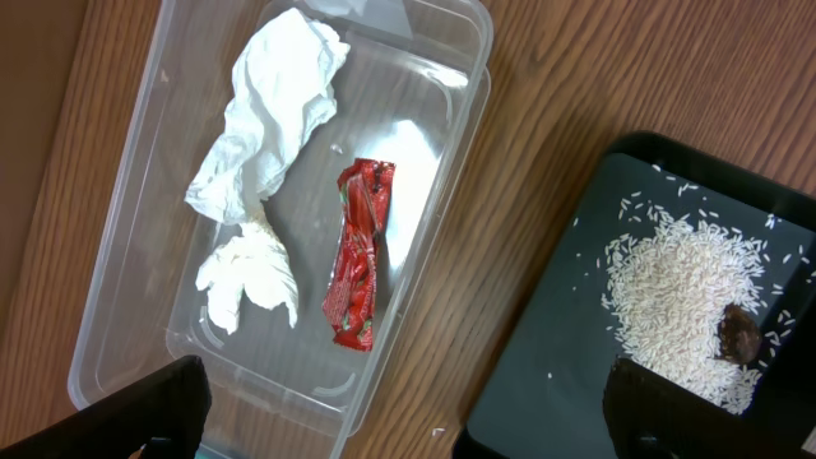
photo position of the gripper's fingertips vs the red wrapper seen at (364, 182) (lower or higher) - Lower
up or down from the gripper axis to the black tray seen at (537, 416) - Down
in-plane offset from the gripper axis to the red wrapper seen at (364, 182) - Left: 3.1 cm; down: 2.5 cm
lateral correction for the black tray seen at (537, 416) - Right
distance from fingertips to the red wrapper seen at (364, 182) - 22.2 cm
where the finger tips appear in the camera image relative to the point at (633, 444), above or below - Above
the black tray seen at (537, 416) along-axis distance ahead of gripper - 15.9 cm
